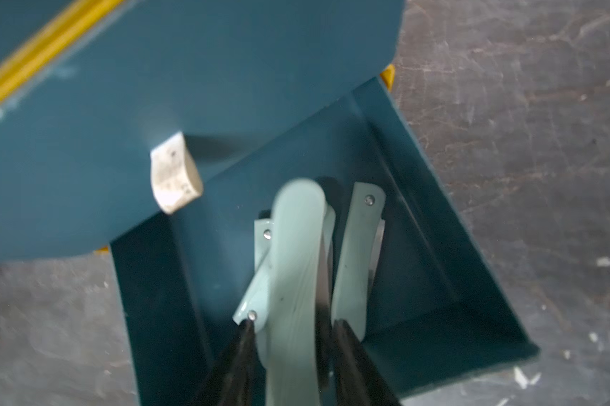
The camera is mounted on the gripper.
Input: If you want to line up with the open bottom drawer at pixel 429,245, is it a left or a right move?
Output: Right, judging by the image.
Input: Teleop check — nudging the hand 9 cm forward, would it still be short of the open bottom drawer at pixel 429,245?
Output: No.
